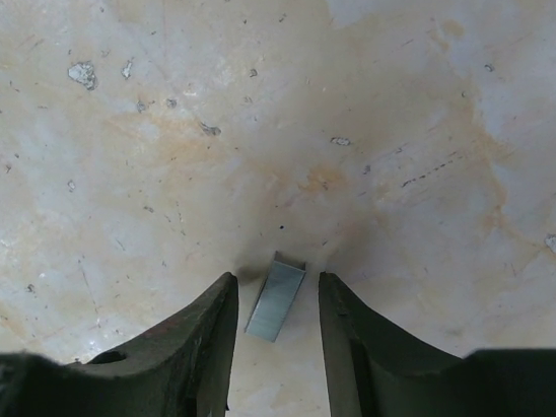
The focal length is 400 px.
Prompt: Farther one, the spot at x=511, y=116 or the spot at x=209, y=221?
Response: I'd go with the spot at x=209, y=221.

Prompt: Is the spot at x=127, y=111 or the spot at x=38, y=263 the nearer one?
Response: Pretty sure it's the spot at x=127, y=111.

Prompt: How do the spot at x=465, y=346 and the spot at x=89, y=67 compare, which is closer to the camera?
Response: The spot at x=89, y=67 is closest.

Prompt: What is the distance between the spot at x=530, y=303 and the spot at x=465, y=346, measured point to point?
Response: That's roughly 3.0 cm.

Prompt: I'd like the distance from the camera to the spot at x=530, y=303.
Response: About 14.7 cm.

